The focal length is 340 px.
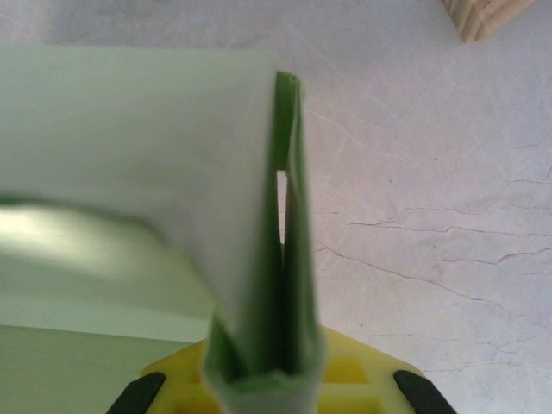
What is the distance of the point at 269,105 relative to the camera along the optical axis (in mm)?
129

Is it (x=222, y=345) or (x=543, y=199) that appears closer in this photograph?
(x=222, y=345)

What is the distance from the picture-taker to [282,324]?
0.280ft

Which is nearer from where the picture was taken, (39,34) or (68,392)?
(39,34)

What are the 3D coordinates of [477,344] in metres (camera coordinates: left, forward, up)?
(-0.112, 0.182, -0.074)

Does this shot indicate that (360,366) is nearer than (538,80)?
Yes

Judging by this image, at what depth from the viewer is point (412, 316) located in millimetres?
174

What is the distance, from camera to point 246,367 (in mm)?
70

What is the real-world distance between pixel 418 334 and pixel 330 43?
14.9cm

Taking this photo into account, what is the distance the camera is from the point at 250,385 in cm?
6.0

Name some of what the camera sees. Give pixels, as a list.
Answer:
- doubled-over green wall (289,260)

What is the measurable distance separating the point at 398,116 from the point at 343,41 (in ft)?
0.130

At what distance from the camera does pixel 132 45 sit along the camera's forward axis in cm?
13.0

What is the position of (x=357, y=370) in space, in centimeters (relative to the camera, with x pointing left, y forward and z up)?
(-1.7, 6.8, -3.3)

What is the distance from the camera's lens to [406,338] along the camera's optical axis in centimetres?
17.7

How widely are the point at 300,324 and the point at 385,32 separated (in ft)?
0.401

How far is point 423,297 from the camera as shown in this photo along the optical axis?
0.172 meters

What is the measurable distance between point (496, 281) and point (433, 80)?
10.8 cm
